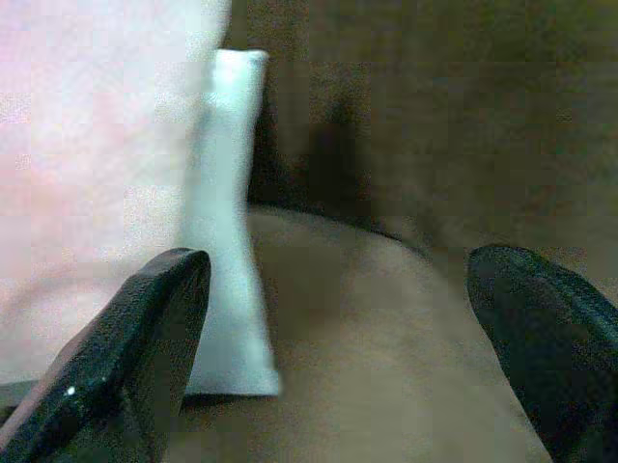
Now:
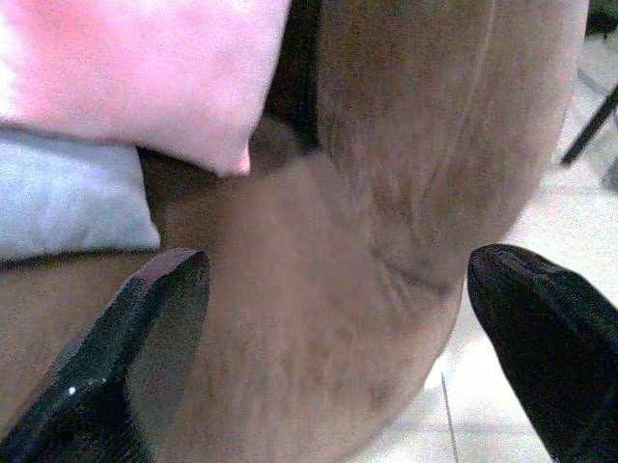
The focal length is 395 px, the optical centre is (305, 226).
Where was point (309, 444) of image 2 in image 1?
out of view
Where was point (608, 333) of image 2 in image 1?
on the gripper
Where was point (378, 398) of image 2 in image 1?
out of view
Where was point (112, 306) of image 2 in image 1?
on the gripper
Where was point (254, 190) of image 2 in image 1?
[384, 333]
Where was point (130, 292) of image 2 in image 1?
on the gripper
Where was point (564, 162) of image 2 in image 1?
out of view
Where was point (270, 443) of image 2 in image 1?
out of view
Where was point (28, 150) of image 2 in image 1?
hidden
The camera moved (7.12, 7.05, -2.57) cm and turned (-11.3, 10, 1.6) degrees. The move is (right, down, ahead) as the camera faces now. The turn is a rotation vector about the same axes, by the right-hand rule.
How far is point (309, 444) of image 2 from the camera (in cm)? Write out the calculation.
In image 1: out of view, so can't triangulate
Estimated depth: about 33.8 cm
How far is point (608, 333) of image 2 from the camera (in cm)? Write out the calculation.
In image 1: it moves with the camera, so can't triangulate
Estimated depth: about 6.2 cm
